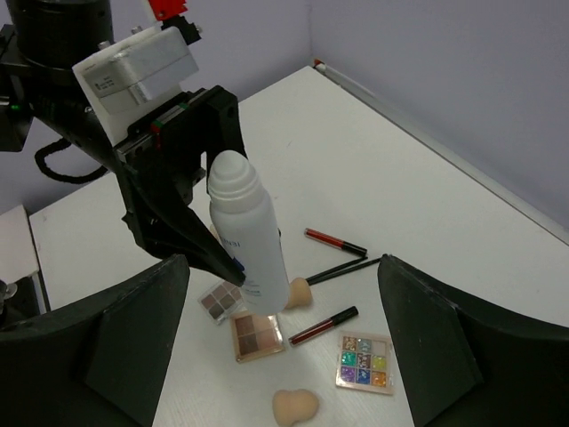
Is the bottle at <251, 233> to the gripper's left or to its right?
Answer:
left
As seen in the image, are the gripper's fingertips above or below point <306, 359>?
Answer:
above
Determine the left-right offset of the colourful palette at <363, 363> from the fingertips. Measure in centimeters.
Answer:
right 10.4 centimeters
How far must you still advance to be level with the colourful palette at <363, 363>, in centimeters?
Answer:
6.6 centimeters
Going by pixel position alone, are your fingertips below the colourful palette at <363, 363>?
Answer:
no
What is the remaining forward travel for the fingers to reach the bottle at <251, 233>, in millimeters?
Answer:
59 millimeters
